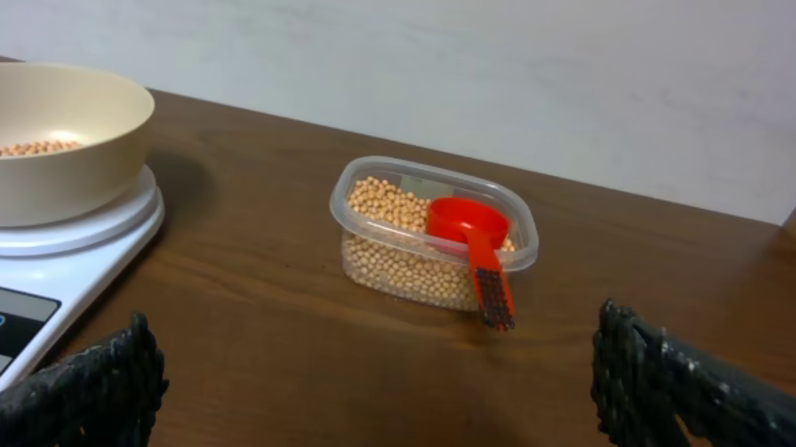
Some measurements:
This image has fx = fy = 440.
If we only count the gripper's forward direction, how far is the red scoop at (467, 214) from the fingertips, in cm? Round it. 25 cm
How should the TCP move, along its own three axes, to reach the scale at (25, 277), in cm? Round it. 22 cm to the left, 9 cm down and 16 cm forward
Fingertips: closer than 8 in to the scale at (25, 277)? no
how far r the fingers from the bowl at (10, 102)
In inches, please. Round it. 16 in
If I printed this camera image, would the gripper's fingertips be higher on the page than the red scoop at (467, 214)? no
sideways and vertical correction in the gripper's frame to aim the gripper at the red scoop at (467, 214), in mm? 80 mm to the right and 90 mm down
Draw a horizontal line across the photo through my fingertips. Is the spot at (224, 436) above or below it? below
